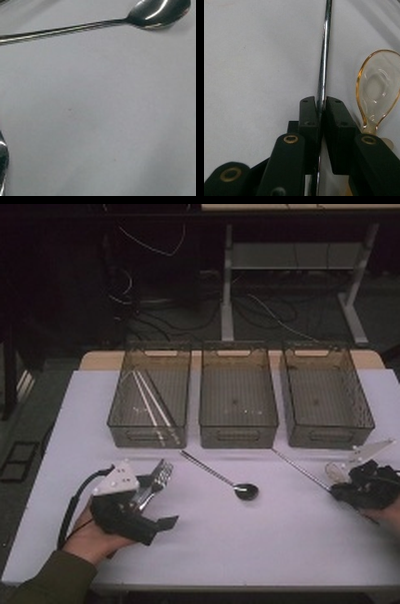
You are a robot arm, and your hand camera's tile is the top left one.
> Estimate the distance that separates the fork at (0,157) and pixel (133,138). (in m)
Just about 0.071 m.
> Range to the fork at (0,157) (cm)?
14.1 cm.
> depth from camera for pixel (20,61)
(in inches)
About 7.3 in from the camera.
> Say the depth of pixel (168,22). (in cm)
Depth: 22.1 cm.
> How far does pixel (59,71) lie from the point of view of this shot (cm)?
That's 18.4 cm.
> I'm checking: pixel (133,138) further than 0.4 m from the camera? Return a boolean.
False
